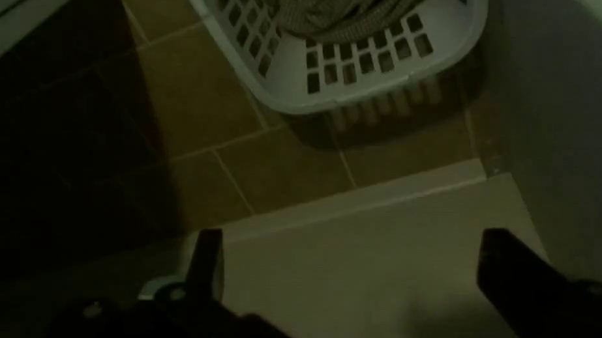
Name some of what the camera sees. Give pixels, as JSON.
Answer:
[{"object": "floor", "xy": [290, 170]}, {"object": "laundry basket", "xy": [293, 67]}]

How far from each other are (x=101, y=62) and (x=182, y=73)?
0.442ft

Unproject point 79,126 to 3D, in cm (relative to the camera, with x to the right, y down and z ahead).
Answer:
(-40.8, -7.9, 85.3)

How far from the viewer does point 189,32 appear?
2.477ft

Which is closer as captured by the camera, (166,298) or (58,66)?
(166,298)

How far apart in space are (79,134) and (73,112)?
49 mm

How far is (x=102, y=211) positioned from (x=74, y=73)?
324 mm

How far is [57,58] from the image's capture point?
76.8cm

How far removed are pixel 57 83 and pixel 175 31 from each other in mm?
235

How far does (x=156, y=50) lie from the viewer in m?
0.77

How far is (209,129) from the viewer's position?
868 mm

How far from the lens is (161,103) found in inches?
32.81

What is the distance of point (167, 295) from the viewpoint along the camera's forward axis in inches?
4.38

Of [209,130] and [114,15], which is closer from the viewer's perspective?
[114,15]

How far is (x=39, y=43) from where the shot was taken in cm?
74.8

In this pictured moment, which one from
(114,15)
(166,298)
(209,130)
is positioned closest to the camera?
(166,298)

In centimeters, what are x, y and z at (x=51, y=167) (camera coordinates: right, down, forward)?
(-49.3, -0.3, 91.0)

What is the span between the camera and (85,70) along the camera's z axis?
78.7 cm
